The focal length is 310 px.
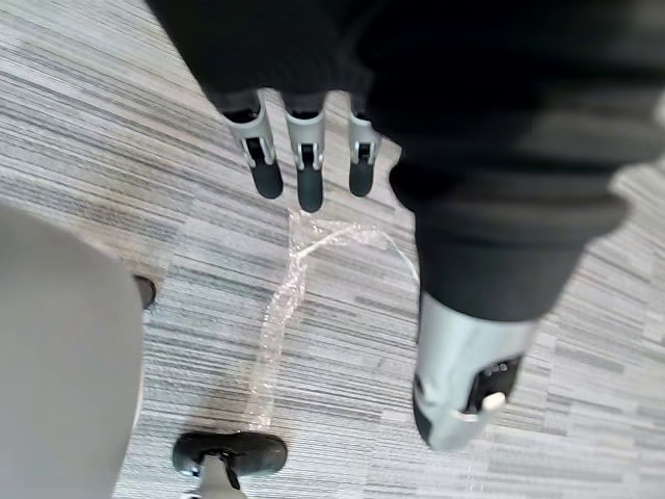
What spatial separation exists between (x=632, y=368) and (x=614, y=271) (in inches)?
12.07

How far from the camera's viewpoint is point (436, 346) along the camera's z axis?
0.244 feet

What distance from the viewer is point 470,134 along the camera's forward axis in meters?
0.05

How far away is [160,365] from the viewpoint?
0.51 m

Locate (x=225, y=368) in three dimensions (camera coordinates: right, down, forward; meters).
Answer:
(-0.197, 0.188, 0.541)

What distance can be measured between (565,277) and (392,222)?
2.047ft

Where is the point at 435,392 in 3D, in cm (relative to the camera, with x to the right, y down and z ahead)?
(2.4, 3.4, 8.0)

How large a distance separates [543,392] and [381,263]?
1.891ft

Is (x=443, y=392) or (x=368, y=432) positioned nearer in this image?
(x=443, y=392)

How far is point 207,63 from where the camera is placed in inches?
2.60

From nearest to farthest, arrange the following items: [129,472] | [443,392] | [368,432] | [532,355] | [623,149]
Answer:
[623,149] < [443,392] < [129,472] < [368,432] < [532,355]

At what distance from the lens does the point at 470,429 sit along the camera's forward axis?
8.9cm

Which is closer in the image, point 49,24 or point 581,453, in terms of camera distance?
point 49,24

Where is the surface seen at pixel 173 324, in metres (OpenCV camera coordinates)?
(-0.275, 0.109, 0.517)

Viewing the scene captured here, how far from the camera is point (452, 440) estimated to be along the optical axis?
0.10 metres

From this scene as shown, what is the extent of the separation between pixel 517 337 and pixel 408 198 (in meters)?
0.04

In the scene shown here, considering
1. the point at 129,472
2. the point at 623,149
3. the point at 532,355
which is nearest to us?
the point at 623,149

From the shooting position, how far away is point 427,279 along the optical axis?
0.07m

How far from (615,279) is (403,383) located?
0.81 metres

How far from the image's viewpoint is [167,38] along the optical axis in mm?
548

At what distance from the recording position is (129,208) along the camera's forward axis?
20.01 inches

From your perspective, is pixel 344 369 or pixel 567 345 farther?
pixel 567 345

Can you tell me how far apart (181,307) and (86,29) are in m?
0.47
